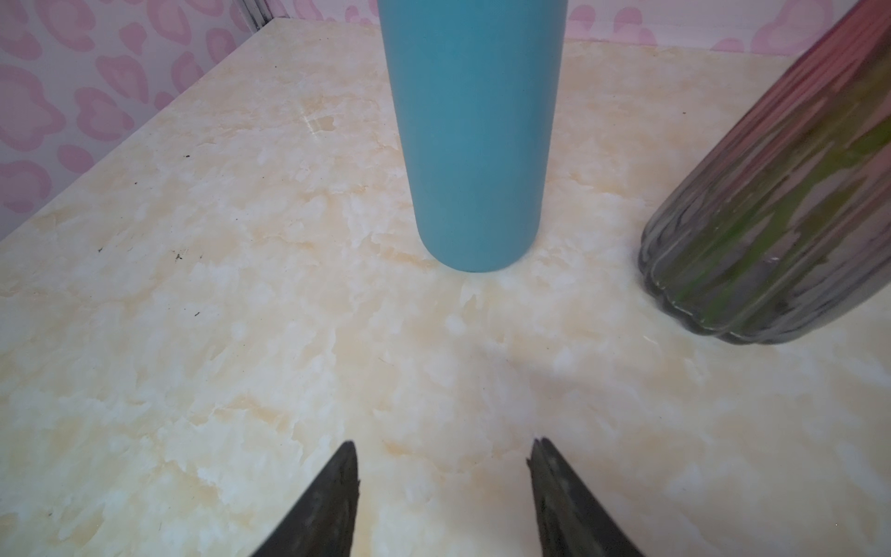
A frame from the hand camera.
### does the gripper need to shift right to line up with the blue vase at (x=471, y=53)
Yes.

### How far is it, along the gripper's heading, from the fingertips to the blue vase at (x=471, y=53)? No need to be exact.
Approximately 0.08 meters.

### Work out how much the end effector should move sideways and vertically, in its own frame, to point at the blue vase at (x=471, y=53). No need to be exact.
Right 0.01 meters, up 0.11 meters.

